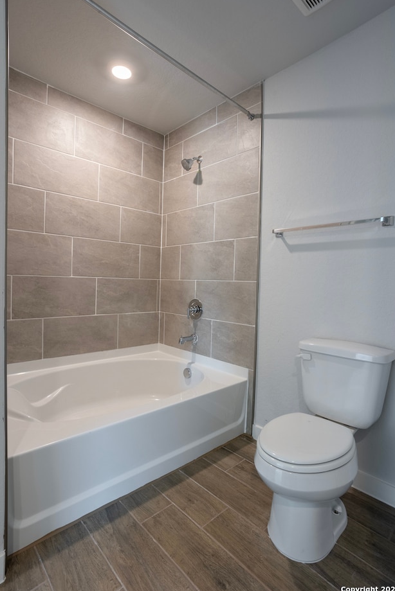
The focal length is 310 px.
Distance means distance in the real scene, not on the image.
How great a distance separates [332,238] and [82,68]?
186 cm

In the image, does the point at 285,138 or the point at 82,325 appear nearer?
the point at 285,138

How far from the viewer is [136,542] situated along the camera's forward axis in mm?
1321

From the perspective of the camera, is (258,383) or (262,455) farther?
(258,383)

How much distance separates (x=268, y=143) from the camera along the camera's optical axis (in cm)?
207

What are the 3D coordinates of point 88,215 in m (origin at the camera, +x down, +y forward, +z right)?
(-0.61, 2.37, -0.83)

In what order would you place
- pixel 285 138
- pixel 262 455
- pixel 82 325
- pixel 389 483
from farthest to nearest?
1. pixel 82 325
2. pixel 285 138
3. pixel 389 483
4. pixel 262 455

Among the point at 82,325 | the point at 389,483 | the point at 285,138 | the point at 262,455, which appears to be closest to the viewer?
the point at 262,455

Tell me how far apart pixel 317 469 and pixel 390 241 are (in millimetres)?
1112

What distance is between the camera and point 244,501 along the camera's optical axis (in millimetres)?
1589

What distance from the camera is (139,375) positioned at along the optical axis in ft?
8.53

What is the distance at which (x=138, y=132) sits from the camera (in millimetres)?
2656

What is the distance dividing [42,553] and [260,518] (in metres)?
0.95

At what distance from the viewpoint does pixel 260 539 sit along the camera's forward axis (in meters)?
1.36

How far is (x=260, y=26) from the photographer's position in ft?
5.37

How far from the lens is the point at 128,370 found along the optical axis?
2.55 meters

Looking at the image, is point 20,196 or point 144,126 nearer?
point 20,196

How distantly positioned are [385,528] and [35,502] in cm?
155

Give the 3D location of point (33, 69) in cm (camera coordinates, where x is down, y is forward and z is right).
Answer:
(-145, 199, -106)

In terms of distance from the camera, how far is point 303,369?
5.60 feet

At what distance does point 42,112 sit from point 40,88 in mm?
153

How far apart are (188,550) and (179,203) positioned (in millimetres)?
2318

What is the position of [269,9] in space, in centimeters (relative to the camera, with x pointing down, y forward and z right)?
(-141, 154, 35)
